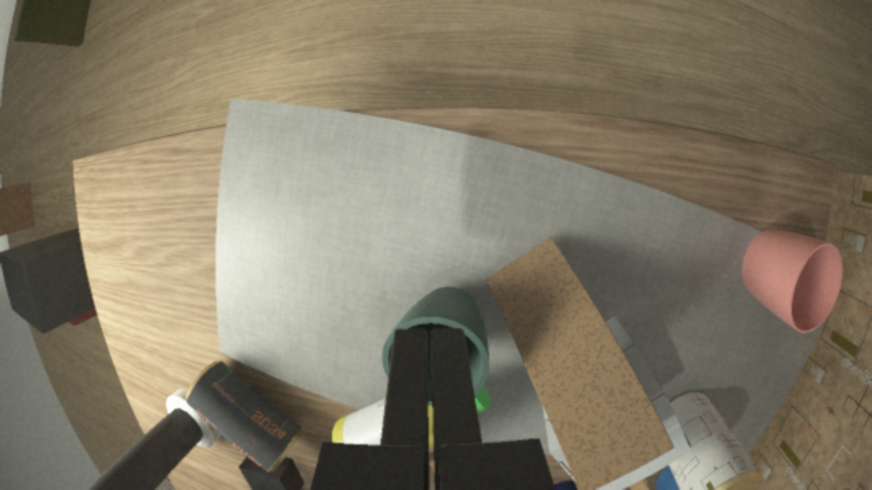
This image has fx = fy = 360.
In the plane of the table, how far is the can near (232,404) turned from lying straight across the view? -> 37°
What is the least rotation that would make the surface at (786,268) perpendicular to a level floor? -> 1°
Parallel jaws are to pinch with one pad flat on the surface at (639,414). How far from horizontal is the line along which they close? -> 39°
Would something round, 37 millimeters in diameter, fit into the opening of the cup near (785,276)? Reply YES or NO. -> YES
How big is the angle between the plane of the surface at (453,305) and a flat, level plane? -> 84°
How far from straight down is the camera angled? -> 16°
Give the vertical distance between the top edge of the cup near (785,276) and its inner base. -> 66 millimeters
